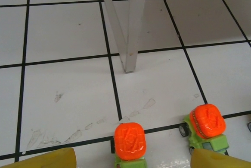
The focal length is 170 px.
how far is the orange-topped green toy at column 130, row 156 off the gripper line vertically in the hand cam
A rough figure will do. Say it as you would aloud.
one inch down

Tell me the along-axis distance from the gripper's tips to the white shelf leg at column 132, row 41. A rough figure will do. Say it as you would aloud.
four inches

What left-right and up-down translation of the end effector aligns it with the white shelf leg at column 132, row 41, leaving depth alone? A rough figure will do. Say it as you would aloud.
zero inches left, then two inches up

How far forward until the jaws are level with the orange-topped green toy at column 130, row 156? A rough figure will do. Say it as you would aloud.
one inch

